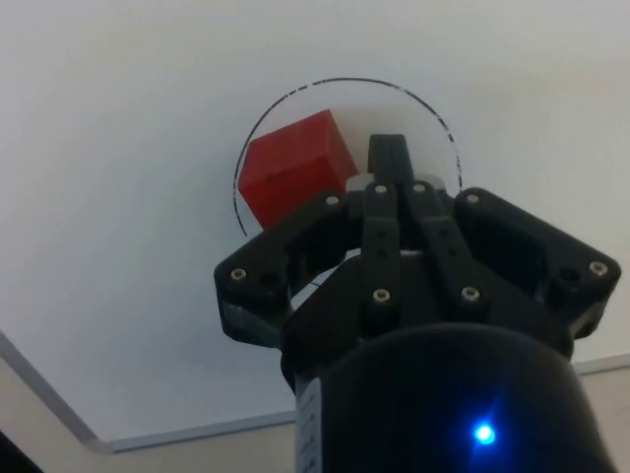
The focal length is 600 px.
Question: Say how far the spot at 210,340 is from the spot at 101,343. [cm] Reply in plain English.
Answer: distance from the spot at 210,340 to the spot at 101,343 is roughly 8.1cm

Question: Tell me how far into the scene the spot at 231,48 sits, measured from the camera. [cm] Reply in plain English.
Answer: The spot at 231,48 sits 29.7cm from the camera.

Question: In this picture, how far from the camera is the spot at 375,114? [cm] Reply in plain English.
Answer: From the lens, the spot at 375,114 is about 31.6cm away.

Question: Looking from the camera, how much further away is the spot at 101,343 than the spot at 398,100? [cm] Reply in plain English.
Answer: Subtracting the depth of the spot at 398,100 from that of the spot at 101,343 gives 13.3cm.

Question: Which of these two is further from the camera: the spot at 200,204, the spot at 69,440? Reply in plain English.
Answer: Measured from the camera, the farther of the spot at 200,204 and the spot at 69,440 is the spot at 69,440.

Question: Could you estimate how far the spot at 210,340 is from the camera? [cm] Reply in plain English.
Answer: In this image, the depth of the spot at 210,340 is roughly 43.5cm.

